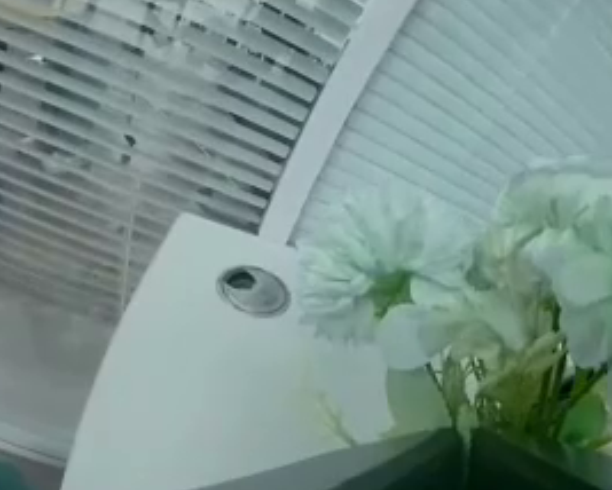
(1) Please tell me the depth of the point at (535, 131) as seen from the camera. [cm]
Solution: 35.9
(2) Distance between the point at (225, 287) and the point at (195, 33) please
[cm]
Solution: 24.4
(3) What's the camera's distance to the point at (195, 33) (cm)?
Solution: 33.5
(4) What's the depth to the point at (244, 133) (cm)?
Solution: 39.0
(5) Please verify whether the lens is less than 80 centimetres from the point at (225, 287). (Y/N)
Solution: Y
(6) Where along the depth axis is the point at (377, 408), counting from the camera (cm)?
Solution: 26.2
